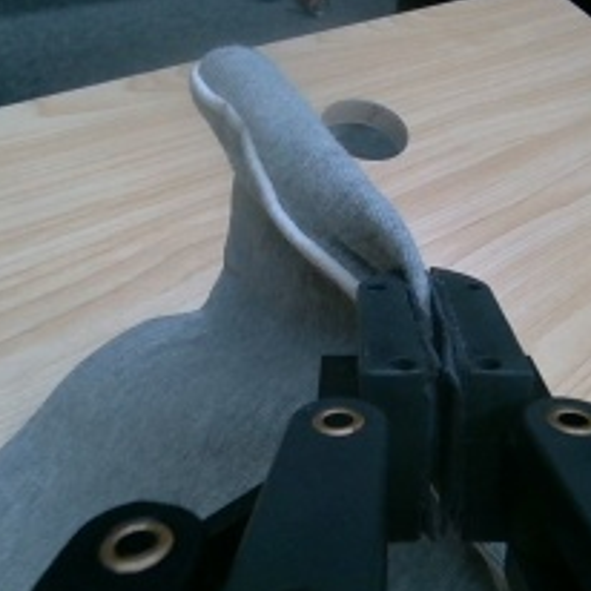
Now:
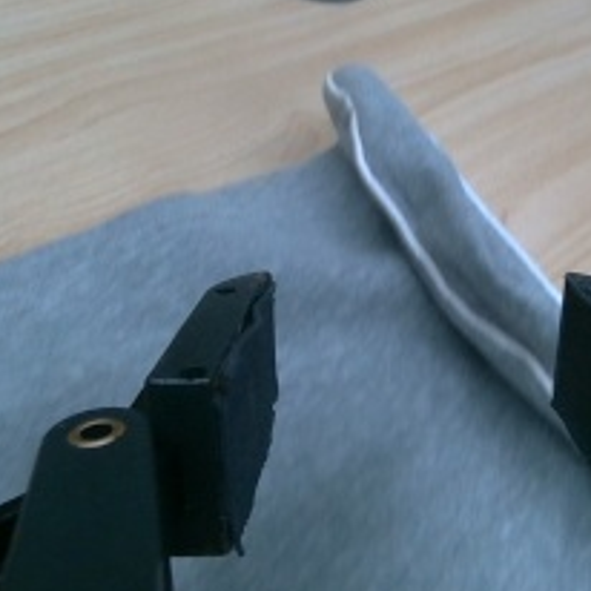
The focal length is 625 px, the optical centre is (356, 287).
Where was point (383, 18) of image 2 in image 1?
[416, 174]
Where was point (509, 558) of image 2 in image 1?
out of view
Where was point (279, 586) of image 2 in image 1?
out of view
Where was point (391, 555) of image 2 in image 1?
out of view
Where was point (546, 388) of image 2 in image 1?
hidden
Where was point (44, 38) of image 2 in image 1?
[143, 198]
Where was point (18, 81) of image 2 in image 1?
[126, 239]
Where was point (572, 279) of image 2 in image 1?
on the gripper
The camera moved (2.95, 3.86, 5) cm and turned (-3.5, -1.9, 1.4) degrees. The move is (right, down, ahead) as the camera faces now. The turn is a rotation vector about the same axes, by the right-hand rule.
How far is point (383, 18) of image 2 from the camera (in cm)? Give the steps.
In image 1: (416, 174)
Lens distortion: small
Without the rotation = (416, 174) rotated by (3.5, 1.9, -1.4) degrees = (435, 132)
Shift in y = 132 - 18 = 114 px
Pixels from centre = 132 - 287 = -155 px
Depth = (focal length * move down - pixels from centre * move ahead) / shift = (625 * 3.86 - (-155) * 5) / 114 = (2412.5 - (-775)) / 114 = 3187.5 / 114 = 28.0 cm
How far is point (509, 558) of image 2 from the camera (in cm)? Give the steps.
In image 1: out of view, so can't triangulate
Depth: about 15.4 cm
